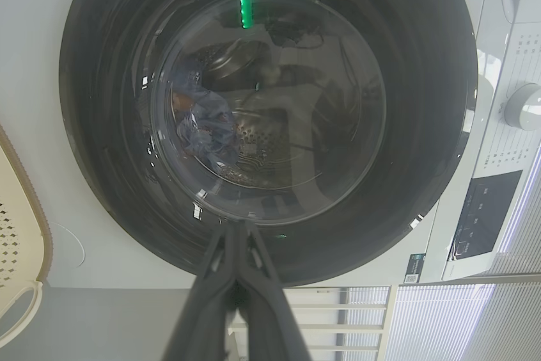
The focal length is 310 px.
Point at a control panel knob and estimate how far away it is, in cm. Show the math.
Position in the image: (533, 100)
Edges: (523, 129), (537, 84)
Size in the image = sqrt((537 - 523)^2 + (129 - 84)^2) = 47 px
Actual size: about 5.3 cm
Distance = focal length * actual size / size in the image = 310 * 5.3 / 47 = 35.0 cm
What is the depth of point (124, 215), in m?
0.430
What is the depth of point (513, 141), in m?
0.400
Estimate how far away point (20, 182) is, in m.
0.414
